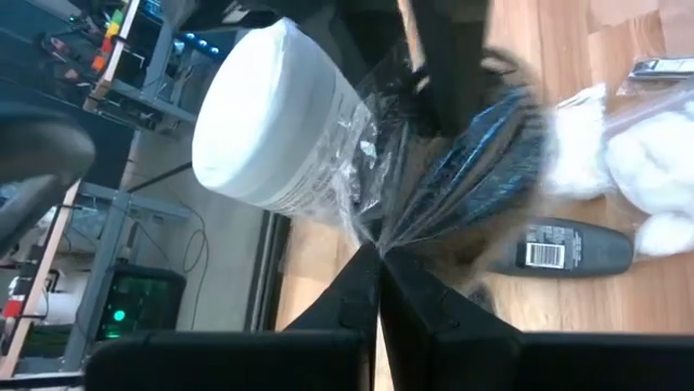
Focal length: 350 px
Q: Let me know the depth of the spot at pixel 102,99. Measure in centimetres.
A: About 310.0 centimetres from the camera.
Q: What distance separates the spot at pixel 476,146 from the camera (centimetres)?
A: About 11.4 centimetres.
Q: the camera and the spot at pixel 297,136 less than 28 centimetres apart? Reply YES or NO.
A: YES
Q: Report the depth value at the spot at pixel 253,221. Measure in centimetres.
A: Somewhere near 229.0 centimetres.
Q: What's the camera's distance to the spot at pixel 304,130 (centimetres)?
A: Roughly 17.6 centimetres from the viewpoint.
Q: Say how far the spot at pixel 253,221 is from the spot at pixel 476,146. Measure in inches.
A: That's roughly 89.8 inches.
